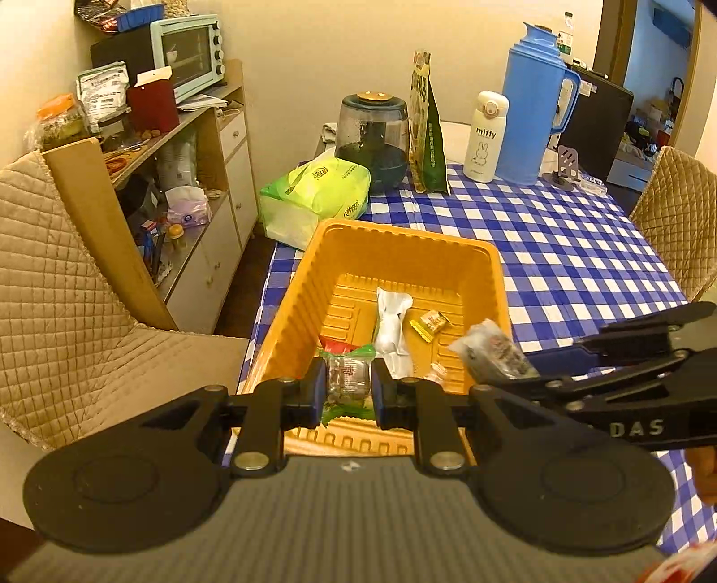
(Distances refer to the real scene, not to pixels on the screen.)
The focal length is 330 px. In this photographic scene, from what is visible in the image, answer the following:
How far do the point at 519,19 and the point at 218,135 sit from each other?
122.8 cm

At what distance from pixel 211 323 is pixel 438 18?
139.4 centimetres

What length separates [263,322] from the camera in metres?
0.368

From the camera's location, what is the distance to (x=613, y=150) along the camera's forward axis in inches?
35.90

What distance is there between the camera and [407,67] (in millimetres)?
1089

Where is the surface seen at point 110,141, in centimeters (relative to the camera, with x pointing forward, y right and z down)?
(65.0, -62.6, -37.0)

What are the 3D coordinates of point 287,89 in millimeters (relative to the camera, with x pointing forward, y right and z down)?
(1168, -252, -782)

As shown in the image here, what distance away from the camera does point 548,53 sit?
45.0 centimetres

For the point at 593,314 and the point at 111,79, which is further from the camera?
the point at 111,79

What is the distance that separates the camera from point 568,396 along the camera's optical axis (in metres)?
0.113

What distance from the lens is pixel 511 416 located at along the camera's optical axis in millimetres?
79

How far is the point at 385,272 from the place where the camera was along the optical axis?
40.8 centimetres

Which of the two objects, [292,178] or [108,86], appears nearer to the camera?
[292,178]

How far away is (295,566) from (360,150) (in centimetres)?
53.0

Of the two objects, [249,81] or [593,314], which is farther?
[249,81]

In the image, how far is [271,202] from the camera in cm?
42.4

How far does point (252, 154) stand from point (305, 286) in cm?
125.6
